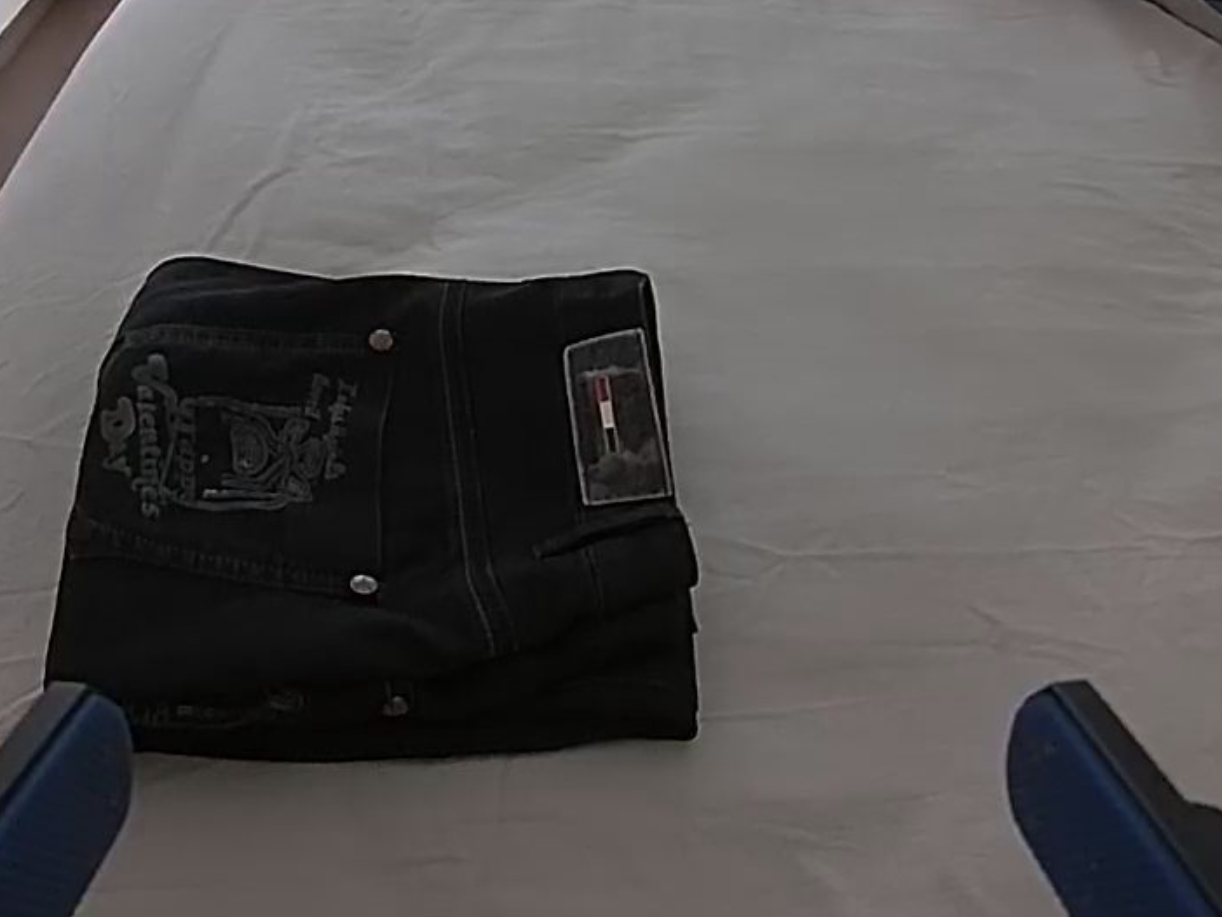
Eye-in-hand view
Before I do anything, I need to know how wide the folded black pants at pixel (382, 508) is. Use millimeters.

About 227 millimeters.

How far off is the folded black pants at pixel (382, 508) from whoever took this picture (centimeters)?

It's about 38.7 centimeters away.

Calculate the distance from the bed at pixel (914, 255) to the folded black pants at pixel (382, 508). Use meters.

My estimate is 0.358 meters.

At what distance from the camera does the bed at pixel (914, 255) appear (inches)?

The camera is 23.3 inches from the bed at pixel (914, 255).

